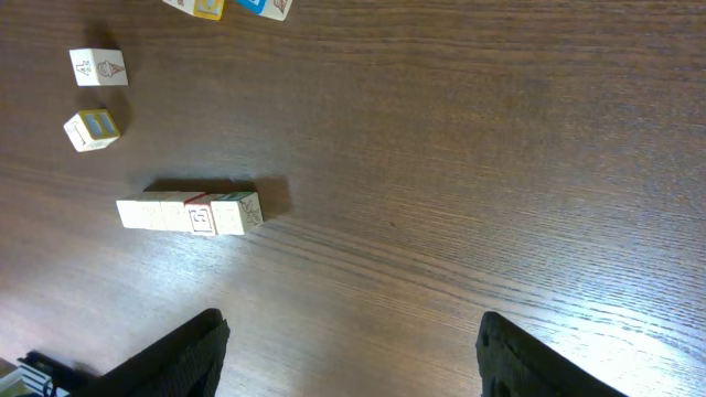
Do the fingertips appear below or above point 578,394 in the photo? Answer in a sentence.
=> In the photo, the fingertips are above point 578,394.
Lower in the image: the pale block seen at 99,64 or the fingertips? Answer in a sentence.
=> The fingertips are lower in the image.
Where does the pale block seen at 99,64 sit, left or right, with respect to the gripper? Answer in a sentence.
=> To line up with the pale block seen at 99,64, the gripper must shift left.
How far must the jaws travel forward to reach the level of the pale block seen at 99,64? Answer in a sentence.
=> Depth-wise, along the approach, the pale block seen at 99,64 lies in front of the fingers by 25.8 centimetres.
